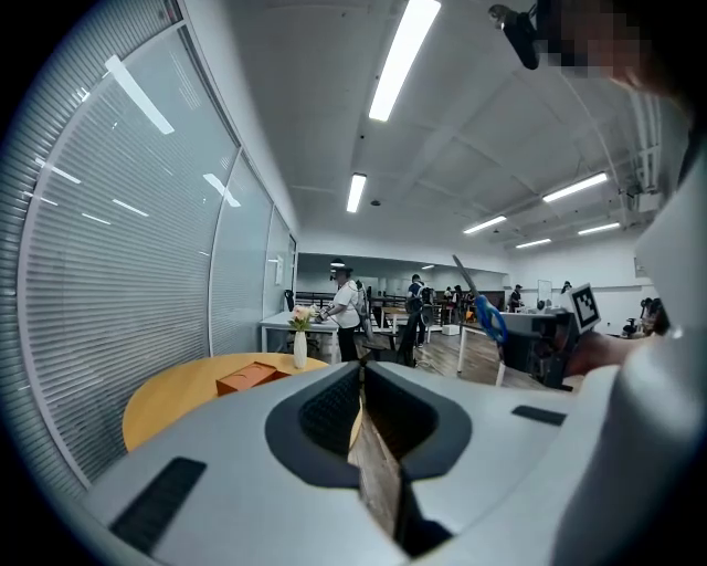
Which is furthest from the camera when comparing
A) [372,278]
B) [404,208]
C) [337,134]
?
[372,278]

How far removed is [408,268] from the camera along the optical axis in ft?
19.568

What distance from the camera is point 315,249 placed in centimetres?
422.2

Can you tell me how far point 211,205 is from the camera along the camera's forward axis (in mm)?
894

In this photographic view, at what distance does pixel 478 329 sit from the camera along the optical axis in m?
1.969

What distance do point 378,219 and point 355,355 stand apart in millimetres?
3613

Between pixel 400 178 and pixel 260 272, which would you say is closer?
pixel 260 272

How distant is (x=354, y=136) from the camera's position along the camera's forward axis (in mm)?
2128

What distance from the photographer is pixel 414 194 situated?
382.6 centimetres

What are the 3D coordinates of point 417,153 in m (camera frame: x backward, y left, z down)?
(-2.506, -1.118, -2.371)

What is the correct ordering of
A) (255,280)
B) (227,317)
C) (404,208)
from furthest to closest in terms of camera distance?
(404,208) → (255,280) → (227,317)

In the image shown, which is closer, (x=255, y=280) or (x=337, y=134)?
(x=255, y=280)

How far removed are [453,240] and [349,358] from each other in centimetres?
482.8

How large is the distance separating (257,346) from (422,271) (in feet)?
18.913

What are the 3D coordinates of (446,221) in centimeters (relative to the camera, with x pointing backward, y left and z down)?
(-482.9, -293.4, -196.3)

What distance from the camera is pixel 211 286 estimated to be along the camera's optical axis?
3.268ft

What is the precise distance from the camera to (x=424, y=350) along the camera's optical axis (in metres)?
3.165

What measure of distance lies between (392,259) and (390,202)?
5.329 feet

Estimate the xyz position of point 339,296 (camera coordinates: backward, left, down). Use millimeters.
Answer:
(-2137, 210, 188)

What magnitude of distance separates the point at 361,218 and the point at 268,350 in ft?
12.555

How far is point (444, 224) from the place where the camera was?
189.17 inches

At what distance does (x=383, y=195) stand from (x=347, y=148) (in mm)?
1846
